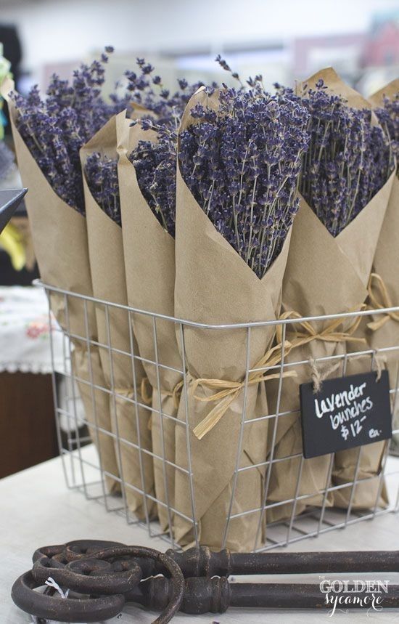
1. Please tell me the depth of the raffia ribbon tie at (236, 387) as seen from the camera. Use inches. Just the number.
35.5
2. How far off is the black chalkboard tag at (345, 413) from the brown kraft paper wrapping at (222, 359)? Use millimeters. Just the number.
156
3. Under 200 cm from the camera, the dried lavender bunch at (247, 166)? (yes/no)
yes
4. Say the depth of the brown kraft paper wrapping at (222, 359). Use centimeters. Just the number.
89.2
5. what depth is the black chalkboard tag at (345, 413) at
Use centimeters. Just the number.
97.2
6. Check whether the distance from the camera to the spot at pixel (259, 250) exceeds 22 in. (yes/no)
yes
